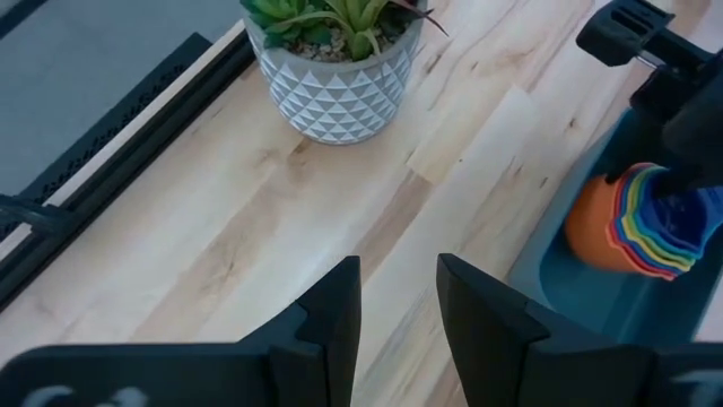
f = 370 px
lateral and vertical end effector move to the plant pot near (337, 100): left 0.031m, up 0.037m
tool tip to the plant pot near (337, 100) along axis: 0.188m
